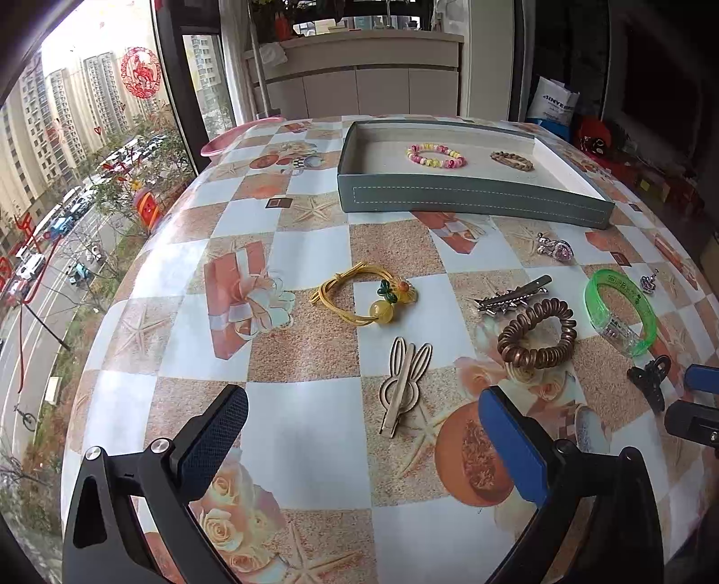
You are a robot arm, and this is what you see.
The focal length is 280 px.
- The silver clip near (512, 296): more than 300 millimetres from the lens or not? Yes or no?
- No.
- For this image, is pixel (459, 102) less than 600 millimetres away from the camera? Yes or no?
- No.
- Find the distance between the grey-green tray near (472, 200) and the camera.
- 213 millimetres.
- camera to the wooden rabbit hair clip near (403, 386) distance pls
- 132 millimetres.
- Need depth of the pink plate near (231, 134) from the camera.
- 1018 millimetres.
